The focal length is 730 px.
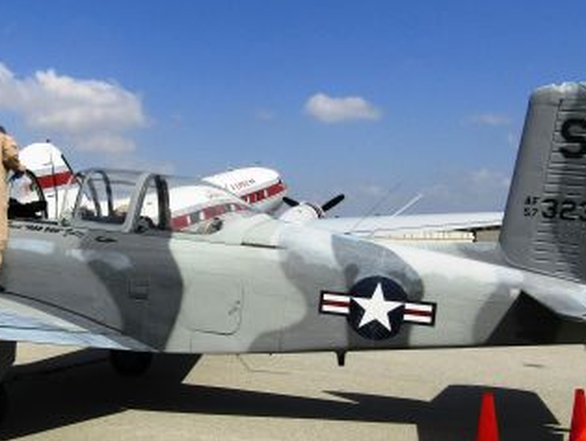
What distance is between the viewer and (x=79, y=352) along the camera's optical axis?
31.8 ft

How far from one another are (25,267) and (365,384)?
4.16 meters

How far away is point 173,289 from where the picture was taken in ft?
20.8

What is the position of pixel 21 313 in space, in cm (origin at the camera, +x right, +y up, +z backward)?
(-225, -77, -578)

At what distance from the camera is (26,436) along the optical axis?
571cm

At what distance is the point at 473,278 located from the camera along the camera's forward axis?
630 centimetres

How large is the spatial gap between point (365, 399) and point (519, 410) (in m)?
1.48

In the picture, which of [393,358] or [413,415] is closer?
[413,415]

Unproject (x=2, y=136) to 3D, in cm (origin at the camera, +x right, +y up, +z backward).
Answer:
(-273, 79, -659)

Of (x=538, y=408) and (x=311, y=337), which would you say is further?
(x=538, y=408)

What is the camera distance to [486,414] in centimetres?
581

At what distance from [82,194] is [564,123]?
4177 millimetres

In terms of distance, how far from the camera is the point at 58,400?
7.03 metres

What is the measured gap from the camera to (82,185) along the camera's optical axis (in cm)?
674

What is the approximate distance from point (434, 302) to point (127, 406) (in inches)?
121

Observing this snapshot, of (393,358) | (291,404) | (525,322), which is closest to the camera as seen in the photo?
(525,322)

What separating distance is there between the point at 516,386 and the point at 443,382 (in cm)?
80

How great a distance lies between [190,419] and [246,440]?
2.72 ft

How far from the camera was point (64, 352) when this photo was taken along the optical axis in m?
9.68

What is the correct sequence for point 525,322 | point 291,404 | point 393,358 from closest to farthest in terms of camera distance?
point 525,322, point 291,404, point 393,358

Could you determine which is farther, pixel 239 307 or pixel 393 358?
pixel 393 358

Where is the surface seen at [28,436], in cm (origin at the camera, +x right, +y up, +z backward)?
(-217, -179, -571)

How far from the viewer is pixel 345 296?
20.7 ft
